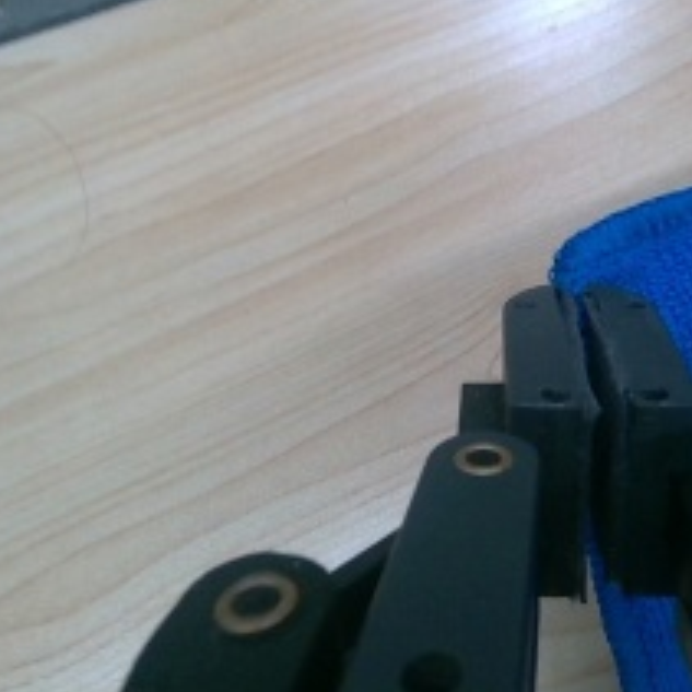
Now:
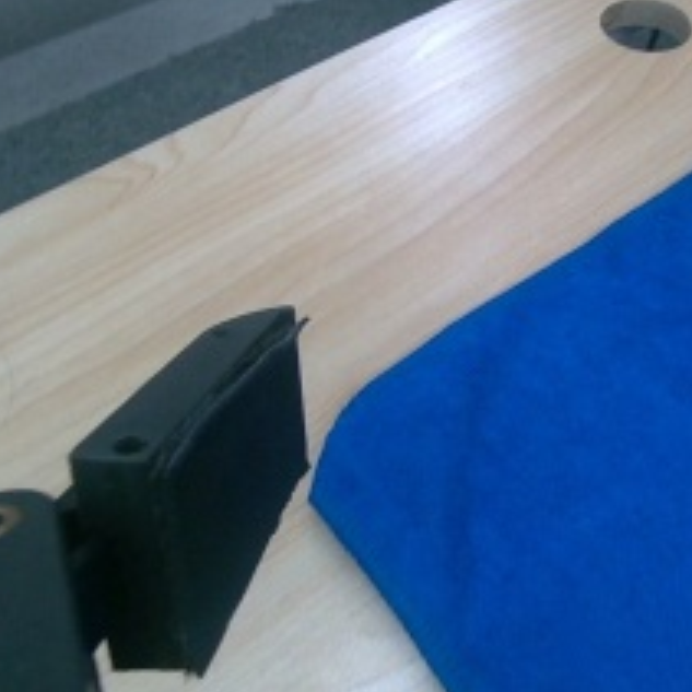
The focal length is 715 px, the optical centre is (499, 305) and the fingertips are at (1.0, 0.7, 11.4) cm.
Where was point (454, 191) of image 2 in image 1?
[664, 53]
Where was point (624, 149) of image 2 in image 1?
out of view
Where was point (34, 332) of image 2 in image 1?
[121, 157]
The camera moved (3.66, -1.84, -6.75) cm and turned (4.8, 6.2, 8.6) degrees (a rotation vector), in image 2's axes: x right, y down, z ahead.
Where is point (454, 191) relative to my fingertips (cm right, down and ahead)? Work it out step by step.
Same point in image 1: (664, 53)
Lens distortion: small
Corrected for the turn = (664, 53) rotated by (-4.8, -6.2, -8.6) degrees = (548, 107)
Disparity in x = 548 - 454 = 94 px
Pixels from centre = 548 - 499 = 49 px
Depth = (focal length × move right - pixels from centre × move ahead) / disparity = (715 × 3.66 - 49 × (-6.75)) / 94 = (2616.9 - (-330.75)) / 94 = 2947.65 / 94 = 31.4 cm
Right of the camera = (x - centre x) × depth / focal length = (454 - 499) × 31.4 / 715 = -2.0 cm
Down from the camera = (y - centre y) × depth / focal length = (191 - 305) × 31.4 / 715 = -5.0 cm
From the fingertips = (right, down, depth) - fingertips = (-2.0, -5.0, 31.4) - (1.0, 0.7, 11.4) = (-3.0, -5.7, 20.0) cm
If I closed now, would that point be between the fingertips? no
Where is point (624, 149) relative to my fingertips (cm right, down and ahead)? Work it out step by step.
Same point in image 1: out of view, so can't triangulate
Estimated depth ≈ 32.8 cm
Right of the camera = (x - centre x) × depth / focal length = (624 - 499) × 32.8 / 715 = 5.7 cm
Down from the camera = (y - centre y) × depth / focal length = (149 - 305) × 32.8 / 715 = -7.2 cm
From the fingertips = (right, down, depth) - fingertips = (5.7, -7.2, 32.8) - (1.0, 0.7, 11.4) = (4.7, -7.9, 21.4) cm
If I closed now, would that point be between the fingertips? no
